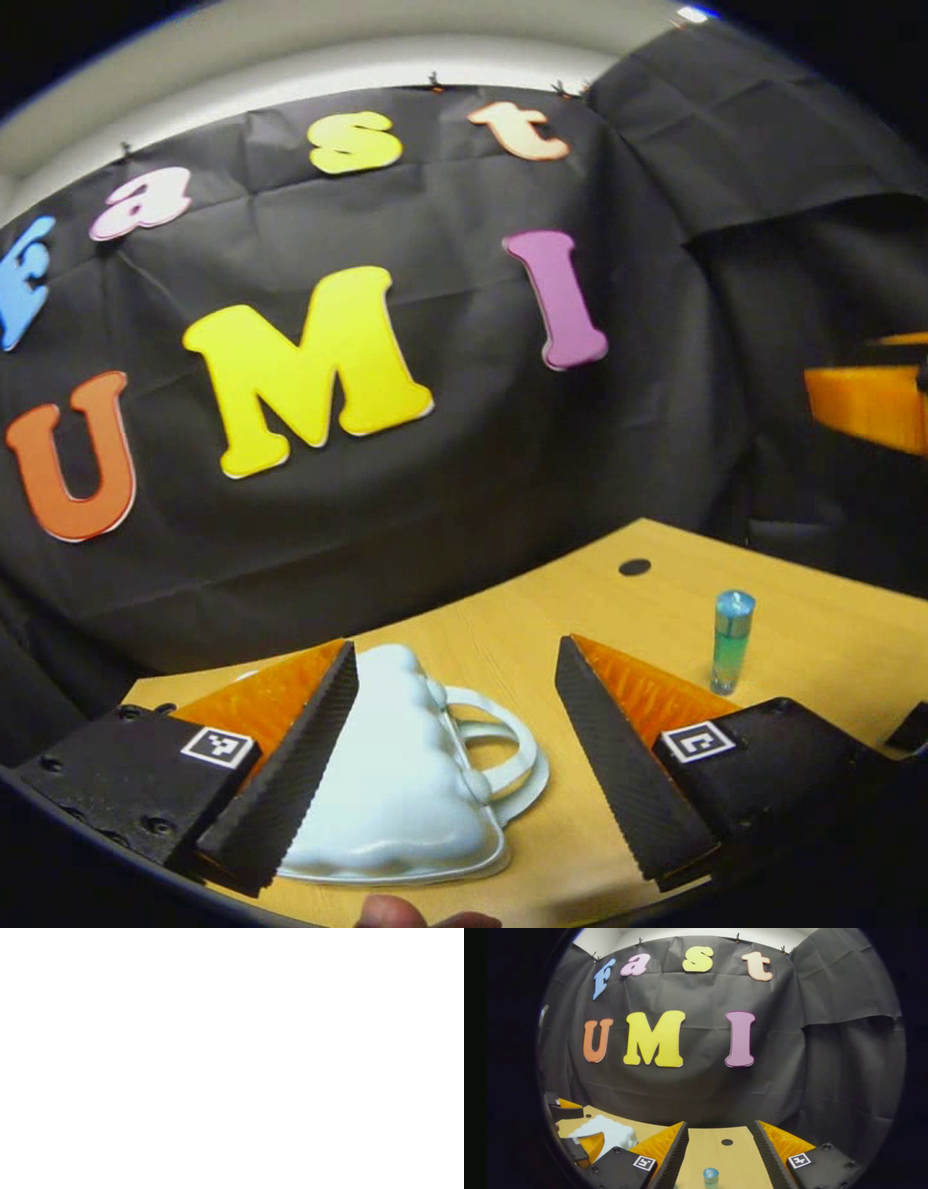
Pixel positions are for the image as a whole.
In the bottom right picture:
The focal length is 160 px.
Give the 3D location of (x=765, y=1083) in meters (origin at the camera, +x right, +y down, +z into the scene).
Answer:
(0.393, 0.158, 0.839)

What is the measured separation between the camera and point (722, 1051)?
81.0cm

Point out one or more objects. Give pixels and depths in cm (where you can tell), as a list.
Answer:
- suitcase (606, 1132)
- table (739, 1179): 37.5 cm
- bottle (710, 1181): 27.6 cm
- wall (710, 1091): 83.8 cm

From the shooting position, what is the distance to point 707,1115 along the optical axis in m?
0.847

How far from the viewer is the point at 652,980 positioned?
2.709ft

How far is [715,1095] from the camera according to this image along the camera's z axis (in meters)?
0.840

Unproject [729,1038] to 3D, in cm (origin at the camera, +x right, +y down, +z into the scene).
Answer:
(17.2, -11.8, 81.2)

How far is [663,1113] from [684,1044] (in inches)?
17.66

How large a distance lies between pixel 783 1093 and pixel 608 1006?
1.194 m

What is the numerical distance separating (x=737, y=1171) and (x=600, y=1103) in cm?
88.2

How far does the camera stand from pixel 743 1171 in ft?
1.380

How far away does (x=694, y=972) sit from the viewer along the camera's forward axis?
0.837 meters

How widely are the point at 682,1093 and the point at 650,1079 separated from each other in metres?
0.195

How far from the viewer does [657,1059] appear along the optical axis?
831 millimetres

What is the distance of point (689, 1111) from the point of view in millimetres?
849
